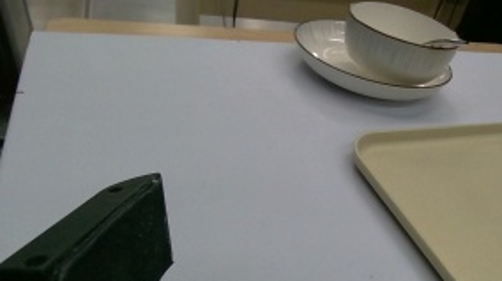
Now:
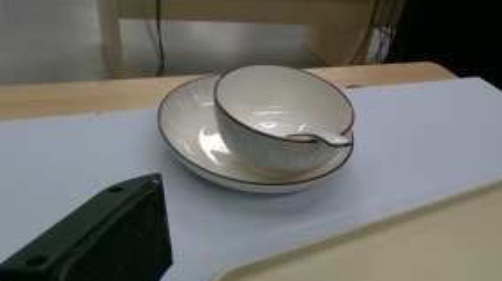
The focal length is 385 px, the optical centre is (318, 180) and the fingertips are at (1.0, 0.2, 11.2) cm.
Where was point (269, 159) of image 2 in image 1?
[394, 62]
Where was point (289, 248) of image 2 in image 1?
[410, 129]
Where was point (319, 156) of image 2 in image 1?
[433, 66]
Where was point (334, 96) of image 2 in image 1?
[440, 29]
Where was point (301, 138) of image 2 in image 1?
[423, 44]
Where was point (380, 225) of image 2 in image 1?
[479, 130]
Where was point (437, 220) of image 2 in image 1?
out of view
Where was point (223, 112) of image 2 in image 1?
[358, 22]
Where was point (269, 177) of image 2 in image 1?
[390, 81]
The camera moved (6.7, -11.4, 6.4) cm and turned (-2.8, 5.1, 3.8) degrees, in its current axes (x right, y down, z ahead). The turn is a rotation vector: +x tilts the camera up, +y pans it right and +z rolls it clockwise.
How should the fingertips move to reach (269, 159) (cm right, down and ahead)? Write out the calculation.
Match in image 1: (394, 62)
Lens distortion: small
With the camera's turn undone = (394, 62) rotated by (2.8, -5.1, -3.8) degrees = (351, 39)
Parallax in y = 39 - 159 = -120 px
Pixels from centre = 39 - 180 = -141 px
Depth = (focal length · move down - pixels from centre · move ahead) / parallax = (385 · (-11.4) - (-141) · 6.4) / (-120) = (-4389 - (-902.4)) / (-120) = -3486.6 / (-120) = 29.1 cm
Right of the camera = (x - centre x) · depth / focal length = (269 - 318) · 29.1 / 385 = -3.7 cm
Down from the camera = (y - centre y) · depth / focal length = (159 - 180) · 29.1 / 385 = -1.6 cm
Offset = (right, down, depth) - fingertips = (-3.7, -1.6, 29.1) - (1.0, 0.2, 11.2) = (-4.7, -1.8, 17.9) cm
If I closed now, would that point be between the fingertips? no
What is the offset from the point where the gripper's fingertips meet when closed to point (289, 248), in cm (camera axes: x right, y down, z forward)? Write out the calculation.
Match in image 1: (410, 129)
Lens distortion: small
With the camera's turn undone = (410, 129) rotated by (2.8, -5.1, -3.8) degrees = (371, 106)
Parallax in y = 106 - 248 = -142 px
Pixels from centre = 106 - 180 = -74 px
Depth = (focal length · move down - pixels from centre · move ahead) / parallax = (385 · (-11.4) - (-74) · 6.4) / (-142) = (-4389 - (-473.6)) / (-142) = -3915.4 / (-142) = 27.6 cm
Right of the camera = (x - centre x) · depth / focal length = (289 - 318) · 27.6 / 385 = -2.1 cm
Down from the camera = (y - centre y) · depth / focal length = (248 - 180) · 27.6 / 385 = 4.9 cm
Offset = (right, down, depth) - fingertips = (-2.1, 4.9, 27.6) - (1.0, 0.2, 11.2) = (-3.1, 4.7, 16.4) cm
If I closed now, would that point be between the fingertips? no
